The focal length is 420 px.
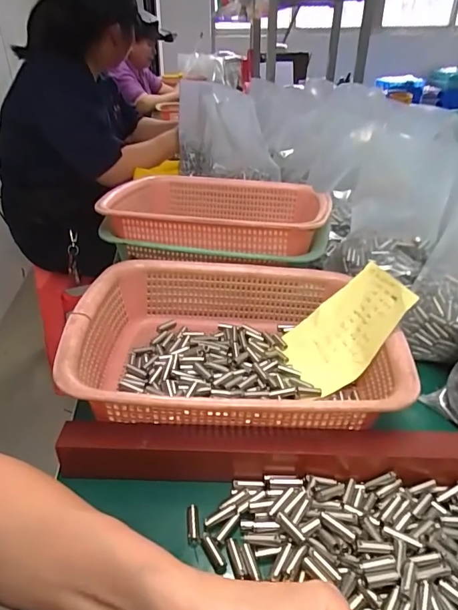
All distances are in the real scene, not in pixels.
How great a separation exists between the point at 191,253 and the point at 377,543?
1.174 feet

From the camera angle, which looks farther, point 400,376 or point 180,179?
point 180,179

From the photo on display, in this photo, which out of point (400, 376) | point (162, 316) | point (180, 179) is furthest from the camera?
point (180, 179)

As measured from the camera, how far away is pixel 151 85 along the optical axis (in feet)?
6.491

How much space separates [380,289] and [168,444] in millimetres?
262

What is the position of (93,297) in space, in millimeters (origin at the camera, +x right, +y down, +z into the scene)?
(-132, -7, 412)

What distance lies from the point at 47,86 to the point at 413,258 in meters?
0.887

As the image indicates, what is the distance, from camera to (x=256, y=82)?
1022 mm

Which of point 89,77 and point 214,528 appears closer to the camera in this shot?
point 214,528

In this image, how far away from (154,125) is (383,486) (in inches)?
49.17

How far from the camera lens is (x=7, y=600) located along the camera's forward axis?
247 millimetres

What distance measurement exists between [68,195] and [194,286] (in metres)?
0.762

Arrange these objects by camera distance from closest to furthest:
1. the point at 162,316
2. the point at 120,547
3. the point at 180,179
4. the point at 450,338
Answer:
the point at 120,547 → the point at 450,338 → the point at 162,316 → the point at 180,179

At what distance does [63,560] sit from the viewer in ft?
0.769

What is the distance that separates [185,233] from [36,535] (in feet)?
1.161

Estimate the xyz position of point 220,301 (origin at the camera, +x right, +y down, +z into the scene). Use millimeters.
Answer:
(-10, -4, 503)

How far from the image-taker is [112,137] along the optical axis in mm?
983

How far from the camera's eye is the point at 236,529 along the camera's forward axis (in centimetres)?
30.3

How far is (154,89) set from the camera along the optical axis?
2028 millimetres

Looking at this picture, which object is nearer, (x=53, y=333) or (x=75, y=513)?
(x=75, y=513)

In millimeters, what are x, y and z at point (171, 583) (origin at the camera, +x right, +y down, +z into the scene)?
(-28, 137, 208)

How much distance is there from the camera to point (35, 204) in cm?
110.9

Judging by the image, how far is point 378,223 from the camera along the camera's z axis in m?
0.526
